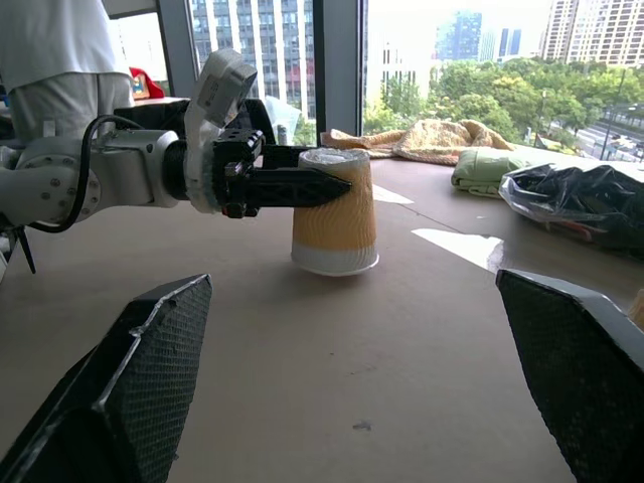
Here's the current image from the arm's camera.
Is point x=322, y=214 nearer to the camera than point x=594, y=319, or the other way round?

point x=594, y=319

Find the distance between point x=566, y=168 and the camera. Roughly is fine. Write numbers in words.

thirty-four centimetres

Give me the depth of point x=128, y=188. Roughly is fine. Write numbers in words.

thirty centimetres

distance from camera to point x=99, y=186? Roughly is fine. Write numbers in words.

twenty-nine centimetres

